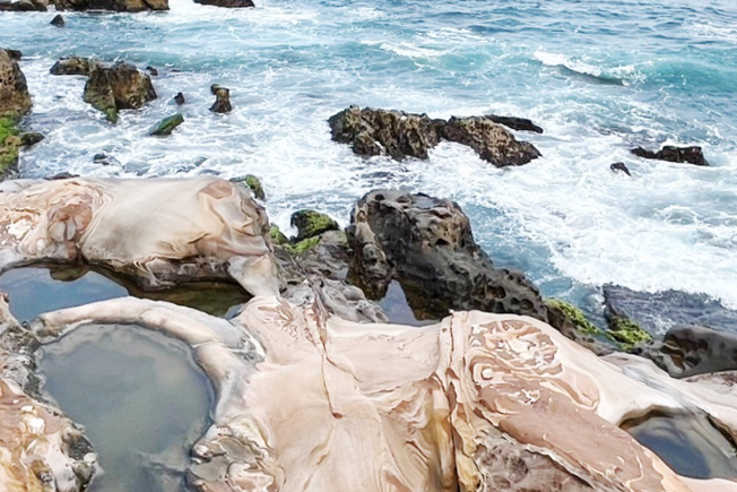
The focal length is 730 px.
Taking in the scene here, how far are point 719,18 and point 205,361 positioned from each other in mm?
32489

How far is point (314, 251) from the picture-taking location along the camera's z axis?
1384 cm

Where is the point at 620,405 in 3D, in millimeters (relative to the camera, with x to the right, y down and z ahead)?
(2686, 1695, 7902)

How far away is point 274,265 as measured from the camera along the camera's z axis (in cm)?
1131

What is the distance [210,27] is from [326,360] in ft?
85.9

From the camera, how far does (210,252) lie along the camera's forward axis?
11.3 metres

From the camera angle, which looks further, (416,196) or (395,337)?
(416,196)

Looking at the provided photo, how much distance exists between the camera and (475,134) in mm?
18936

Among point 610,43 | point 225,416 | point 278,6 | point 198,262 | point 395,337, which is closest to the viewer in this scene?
point 225,416

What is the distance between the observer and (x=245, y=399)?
803 cm

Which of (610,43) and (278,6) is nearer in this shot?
(610,43)

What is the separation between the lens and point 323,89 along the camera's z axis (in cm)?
2359

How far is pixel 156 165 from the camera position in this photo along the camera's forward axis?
17.7 meters

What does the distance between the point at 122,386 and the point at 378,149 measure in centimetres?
1134

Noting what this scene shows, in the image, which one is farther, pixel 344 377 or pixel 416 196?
pixel 416 196

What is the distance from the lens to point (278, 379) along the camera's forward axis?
328 inches

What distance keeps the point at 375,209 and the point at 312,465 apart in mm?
7209

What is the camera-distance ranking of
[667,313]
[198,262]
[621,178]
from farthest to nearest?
[621,178]
[667,313]
[198,262]

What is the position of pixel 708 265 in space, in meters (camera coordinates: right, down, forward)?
(6.73, 0.37, 14.50)

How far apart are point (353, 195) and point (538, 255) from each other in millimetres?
4475

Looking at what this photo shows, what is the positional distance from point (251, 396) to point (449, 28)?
2651 cm

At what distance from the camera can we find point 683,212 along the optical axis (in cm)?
1632

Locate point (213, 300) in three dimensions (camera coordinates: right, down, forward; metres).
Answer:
(-2.33, 0.80, 10.95)
